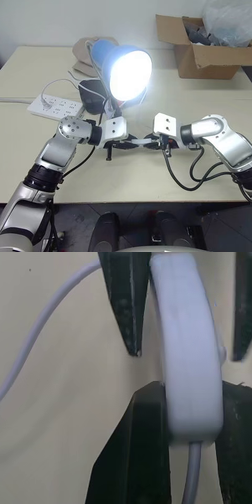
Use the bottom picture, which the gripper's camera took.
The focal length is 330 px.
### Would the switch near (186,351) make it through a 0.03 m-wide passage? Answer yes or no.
Yes.

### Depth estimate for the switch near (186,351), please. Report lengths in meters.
0.077 m.

